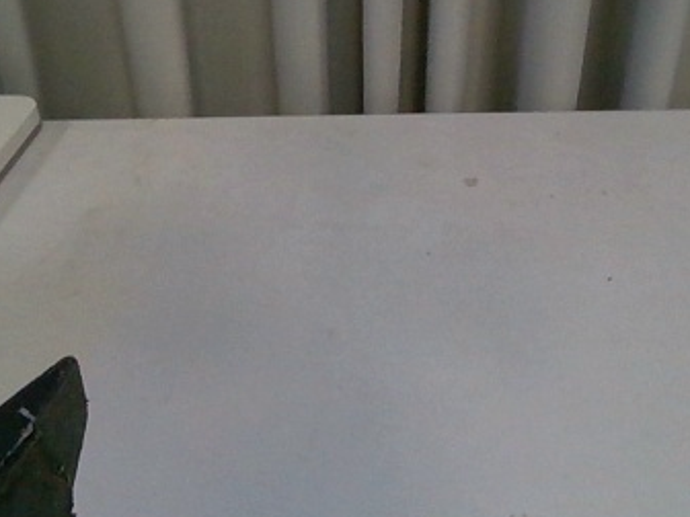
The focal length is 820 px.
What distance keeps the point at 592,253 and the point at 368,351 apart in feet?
0.472

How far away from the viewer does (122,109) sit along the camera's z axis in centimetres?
63.8

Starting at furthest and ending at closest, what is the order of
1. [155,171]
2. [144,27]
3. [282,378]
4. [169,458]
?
1. [144,27]
2. [155,171]
3. [282,378]
4. [169,458]

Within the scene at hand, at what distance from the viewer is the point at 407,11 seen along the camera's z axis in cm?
56.3

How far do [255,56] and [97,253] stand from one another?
23.5 centimetres

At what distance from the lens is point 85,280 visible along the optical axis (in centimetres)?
42.1

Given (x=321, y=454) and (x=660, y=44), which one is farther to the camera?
(x=660, y=44)

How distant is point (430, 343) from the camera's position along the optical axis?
0.376m

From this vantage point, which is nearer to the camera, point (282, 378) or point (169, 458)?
point (169, 458)

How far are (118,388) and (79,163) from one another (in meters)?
0.231

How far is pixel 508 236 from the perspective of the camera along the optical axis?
1.480ft

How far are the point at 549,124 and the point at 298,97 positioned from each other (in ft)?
0.603

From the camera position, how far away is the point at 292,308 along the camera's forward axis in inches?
15.68

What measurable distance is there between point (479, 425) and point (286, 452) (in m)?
0.078

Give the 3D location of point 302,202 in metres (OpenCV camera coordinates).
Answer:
(-0.025, -0.034, 0.486)

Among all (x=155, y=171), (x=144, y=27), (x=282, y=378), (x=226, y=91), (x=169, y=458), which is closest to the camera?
(x=169, y=458)

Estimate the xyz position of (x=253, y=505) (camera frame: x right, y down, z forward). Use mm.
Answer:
(-33, 89, 301)

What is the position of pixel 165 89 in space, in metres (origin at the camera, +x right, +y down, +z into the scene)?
(-0.133, -0.126, 0.597)

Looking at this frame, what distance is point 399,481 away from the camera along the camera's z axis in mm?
309

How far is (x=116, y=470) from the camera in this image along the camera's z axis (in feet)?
1.034

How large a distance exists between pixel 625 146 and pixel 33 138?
40.7 centimetres

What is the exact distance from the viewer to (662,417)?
0.335 m
